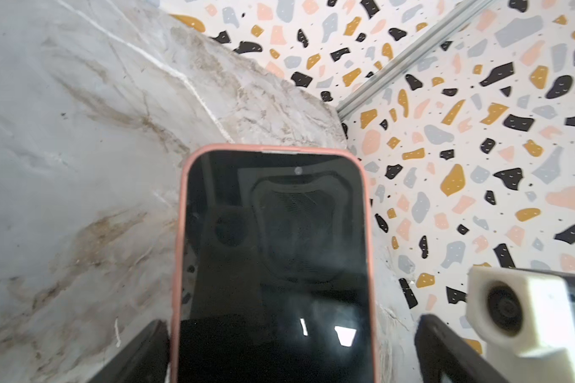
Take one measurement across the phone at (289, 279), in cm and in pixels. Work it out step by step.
Physical size ≈ 7.2 cm
Edge pixels: (174, 279), (372, 279)
Size in pixels = 372 - 174 = 198 px
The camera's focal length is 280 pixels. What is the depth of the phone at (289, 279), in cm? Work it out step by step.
Distance from the camera = focal length · physical size / size in pixels = 280 · 7.2 / 198 = 10.2 cm
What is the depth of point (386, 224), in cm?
65.8
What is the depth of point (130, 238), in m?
0.25
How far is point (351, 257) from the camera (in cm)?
10.9
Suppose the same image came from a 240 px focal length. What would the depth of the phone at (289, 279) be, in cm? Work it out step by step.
Distance from the camera = focal length · physical size / size in pixels = 240 · 7.2 / 198 = 8.7 cm
